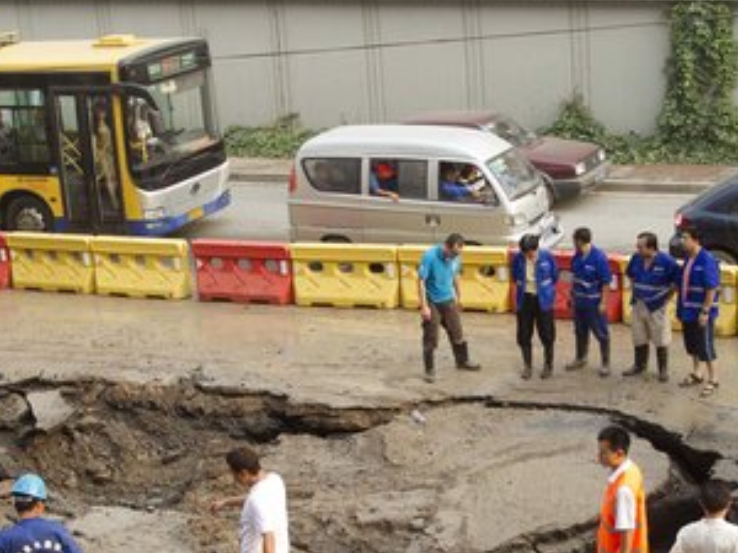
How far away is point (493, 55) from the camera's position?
28.4 m

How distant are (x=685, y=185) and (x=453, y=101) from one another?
5.41 metres

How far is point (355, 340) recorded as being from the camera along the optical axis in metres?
17.1

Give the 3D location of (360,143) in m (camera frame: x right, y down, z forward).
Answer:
(-0.10, -1.57, 18.99)

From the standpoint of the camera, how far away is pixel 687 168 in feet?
86.1

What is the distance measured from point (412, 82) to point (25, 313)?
11.9 metres

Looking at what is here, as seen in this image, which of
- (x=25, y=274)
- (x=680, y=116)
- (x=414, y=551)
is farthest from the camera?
(x=680, y=116)

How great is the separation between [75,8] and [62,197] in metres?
11.3

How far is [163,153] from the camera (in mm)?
21349

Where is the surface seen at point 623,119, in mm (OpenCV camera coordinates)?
(4397, -2715, 27784)

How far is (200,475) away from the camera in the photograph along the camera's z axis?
1443 cm

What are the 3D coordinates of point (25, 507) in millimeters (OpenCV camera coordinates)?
(-1989, 1340, 9187)

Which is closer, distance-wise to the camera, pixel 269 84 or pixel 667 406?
pixel 667 406

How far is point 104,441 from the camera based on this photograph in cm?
1522

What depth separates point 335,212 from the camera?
19.2 m

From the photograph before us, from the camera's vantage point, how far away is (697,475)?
13.5m

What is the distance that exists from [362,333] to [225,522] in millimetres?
4674

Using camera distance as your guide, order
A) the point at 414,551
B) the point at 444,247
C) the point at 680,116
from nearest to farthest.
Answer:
the point at 414,551
the point at 444,247
the point at 680,116

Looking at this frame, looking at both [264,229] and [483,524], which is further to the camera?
[264,229]

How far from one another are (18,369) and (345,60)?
1430 cm

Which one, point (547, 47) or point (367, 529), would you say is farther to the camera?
point (547, 47)

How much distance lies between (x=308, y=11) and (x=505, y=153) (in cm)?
1174

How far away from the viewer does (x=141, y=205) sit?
21.1 metres
